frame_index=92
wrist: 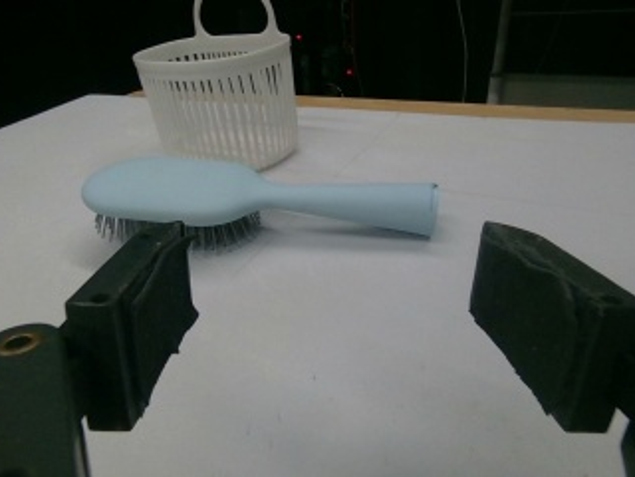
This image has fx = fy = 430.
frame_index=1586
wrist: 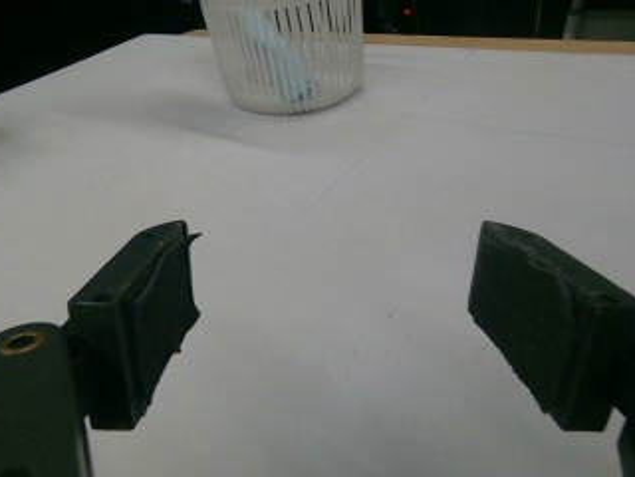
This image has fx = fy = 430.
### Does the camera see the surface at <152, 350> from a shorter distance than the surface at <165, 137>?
Yep.

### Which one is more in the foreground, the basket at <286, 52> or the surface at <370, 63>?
The basket at <286, 52> is closer to the camera.

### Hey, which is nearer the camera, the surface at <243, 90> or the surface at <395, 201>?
I'd say the surface at <395, 201>.

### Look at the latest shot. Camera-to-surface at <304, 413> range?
15.1cm from the camera.

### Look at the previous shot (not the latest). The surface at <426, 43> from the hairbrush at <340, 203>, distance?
roughly 152.3cm

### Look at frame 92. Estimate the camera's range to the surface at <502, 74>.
About 150.7cm.

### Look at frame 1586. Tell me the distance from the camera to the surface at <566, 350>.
7.4cm or so.

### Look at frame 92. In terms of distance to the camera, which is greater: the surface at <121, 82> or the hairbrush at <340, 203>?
The surface at <121, 82> is the farther one.

